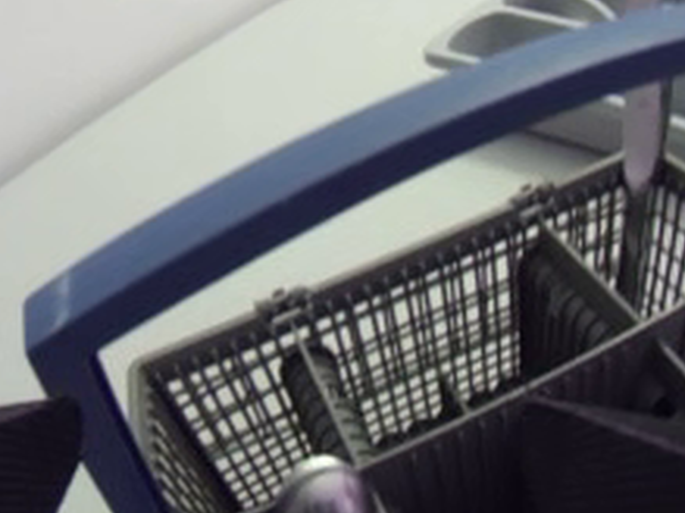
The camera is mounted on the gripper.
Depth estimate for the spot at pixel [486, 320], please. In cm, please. 28.4 cm
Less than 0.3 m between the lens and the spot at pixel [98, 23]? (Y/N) N
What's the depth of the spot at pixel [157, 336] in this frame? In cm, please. 41.3 cm
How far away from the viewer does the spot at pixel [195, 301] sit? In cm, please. 43.0 cm
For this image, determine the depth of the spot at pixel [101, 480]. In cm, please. 14.3 cm
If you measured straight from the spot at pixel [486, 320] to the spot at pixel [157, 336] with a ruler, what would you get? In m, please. 0.214 m
